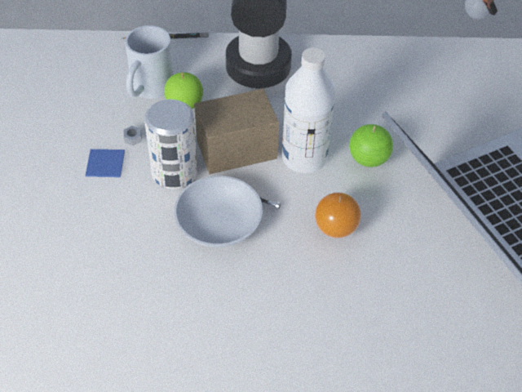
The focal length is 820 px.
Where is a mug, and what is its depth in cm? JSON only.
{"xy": [151, 66], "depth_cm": 124.3}
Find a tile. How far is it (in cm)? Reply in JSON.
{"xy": [104, 162], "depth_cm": 120.4}
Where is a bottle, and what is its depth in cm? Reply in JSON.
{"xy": [308, 114], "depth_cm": 111.0}
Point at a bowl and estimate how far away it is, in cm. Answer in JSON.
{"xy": [218, 211], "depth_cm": 115.2}
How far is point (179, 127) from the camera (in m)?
1.089
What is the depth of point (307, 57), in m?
1.070
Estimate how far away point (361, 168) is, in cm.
121.1
